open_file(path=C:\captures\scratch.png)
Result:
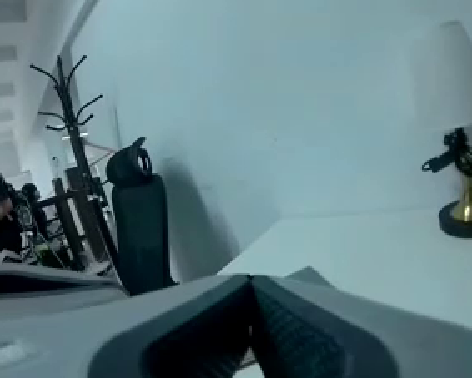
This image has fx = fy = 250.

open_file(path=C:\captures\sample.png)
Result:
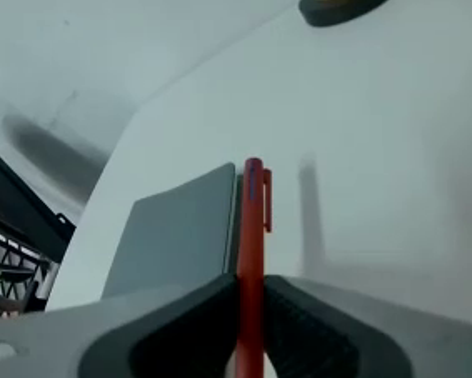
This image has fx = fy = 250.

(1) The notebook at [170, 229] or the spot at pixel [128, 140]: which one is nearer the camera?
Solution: the notebook at [170, 229]
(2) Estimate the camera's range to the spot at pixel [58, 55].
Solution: roughly 48.9 cm
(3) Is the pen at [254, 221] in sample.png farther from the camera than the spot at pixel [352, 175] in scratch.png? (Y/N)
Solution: N
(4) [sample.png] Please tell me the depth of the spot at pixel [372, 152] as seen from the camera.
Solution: roughly 14.7 cm
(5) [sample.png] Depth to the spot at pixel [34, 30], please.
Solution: roughly 43.2 cm
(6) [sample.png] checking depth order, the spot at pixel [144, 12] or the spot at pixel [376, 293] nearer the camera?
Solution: the spot at pixel [376, 293]
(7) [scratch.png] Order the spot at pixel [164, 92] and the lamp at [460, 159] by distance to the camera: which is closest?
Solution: the lamp at [460, 159]
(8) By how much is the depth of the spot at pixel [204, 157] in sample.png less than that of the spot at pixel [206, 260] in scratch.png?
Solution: 94.9 cm
